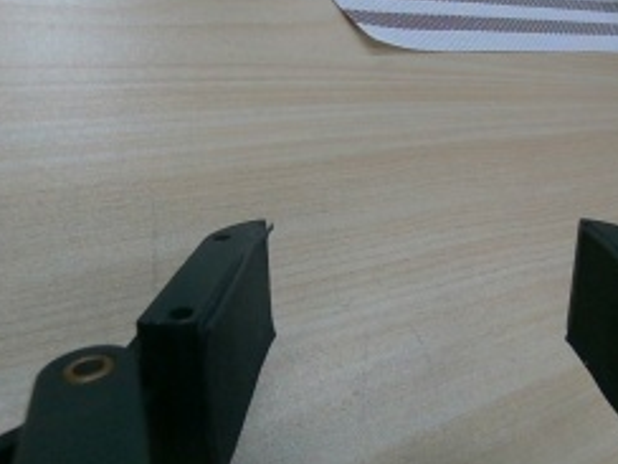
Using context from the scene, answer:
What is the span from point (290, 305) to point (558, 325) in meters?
0.076

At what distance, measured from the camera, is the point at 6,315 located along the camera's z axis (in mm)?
114

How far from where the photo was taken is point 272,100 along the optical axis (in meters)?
0.173

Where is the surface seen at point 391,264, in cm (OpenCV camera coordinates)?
(2.2, 0.9, 14.5)

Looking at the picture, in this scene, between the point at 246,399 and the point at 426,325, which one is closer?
the point at 246,399

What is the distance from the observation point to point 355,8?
0.220 metres

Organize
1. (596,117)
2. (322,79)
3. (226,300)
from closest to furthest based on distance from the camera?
(226,300)
(322,79)
(596,117)

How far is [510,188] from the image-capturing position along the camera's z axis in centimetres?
17.7

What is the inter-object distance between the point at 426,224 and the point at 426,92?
65 mm

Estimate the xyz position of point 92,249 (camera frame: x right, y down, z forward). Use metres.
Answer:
(-0.047, 0.004, 0.127)

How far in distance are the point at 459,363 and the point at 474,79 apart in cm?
12.8

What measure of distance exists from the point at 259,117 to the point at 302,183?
0.027 metres

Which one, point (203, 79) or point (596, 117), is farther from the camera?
point (596, 117)

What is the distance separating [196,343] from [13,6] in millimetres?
146

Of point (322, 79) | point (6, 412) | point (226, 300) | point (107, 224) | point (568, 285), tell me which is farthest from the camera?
point (322, 79)

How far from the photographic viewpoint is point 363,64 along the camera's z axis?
0.198 meters

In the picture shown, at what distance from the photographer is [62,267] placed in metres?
0.123

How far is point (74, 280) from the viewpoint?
4.79 inches

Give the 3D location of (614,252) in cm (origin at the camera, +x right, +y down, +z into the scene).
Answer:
(4.9, 0.3, 8.3)

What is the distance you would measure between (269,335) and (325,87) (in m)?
0.096

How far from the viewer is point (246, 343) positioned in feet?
0.280

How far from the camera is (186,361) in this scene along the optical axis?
0.068 metres
